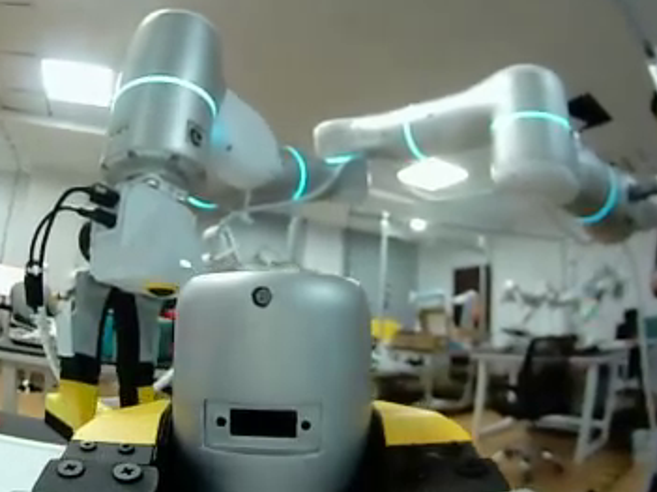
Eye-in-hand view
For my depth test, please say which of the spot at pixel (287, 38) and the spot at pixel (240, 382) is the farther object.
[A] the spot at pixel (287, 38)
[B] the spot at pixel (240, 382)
[A]
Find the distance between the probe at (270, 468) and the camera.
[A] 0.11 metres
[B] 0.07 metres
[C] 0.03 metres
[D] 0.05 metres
[B]
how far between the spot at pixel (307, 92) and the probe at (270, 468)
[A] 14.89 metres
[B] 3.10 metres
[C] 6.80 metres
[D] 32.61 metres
[B]
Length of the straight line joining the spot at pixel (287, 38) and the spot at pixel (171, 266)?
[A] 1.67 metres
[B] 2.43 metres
[B]
